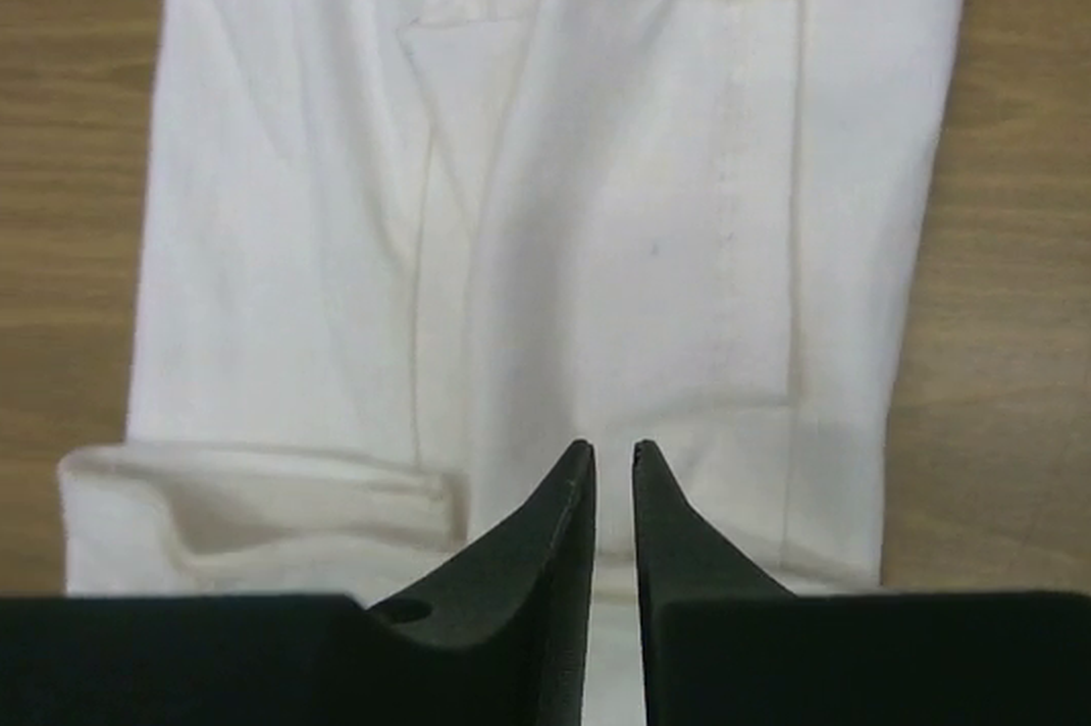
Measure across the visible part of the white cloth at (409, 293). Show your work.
Real size ≈ 22.5 cm
Edge pixels: (144, 255), (895, 365)
Size in the image = √((895 − 144)² + (365 − 255)²) = 759 px
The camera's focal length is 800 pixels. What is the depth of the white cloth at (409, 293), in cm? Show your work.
Depth = focal length × real size ÷ size in the image = 800 × 22.5 ÷ 759 = 23.7 cm
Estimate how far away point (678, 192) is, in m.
0.220
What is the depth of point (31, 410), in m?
0.260
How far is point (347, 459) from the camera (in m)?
0.245
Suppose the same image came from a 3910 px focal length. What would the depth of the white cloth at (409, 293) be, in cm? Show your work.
Depth = focal length × real size ÷ size in the image = 3910 × 22.5 ÷ 759 = 115.9 cm
